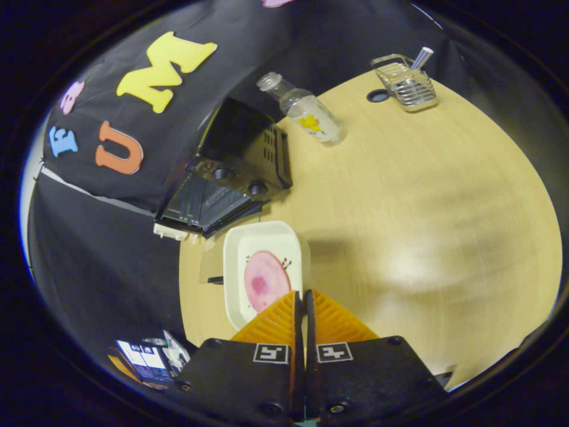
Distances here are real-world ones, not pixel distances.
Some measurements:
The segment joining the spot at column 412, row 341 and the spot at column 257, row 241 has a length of twenty-four centimetres.
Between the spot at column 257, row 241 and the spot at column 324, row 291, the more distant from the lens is the spot at column 324, row 291.
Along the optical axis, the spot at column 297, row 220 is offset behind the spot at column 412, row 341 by twenty-one centimetres.
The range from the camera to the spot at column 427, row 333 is thirteen centimetres.
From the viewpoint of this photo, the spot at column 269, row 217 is forty-one centimetres away.
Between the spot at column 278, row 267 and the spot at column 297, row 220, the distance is eighteen centimetres.
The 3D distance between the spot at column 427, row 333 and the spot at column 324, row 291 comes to seventeen centimetres.
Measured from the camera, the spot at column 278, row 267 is seventeen centimetres away.
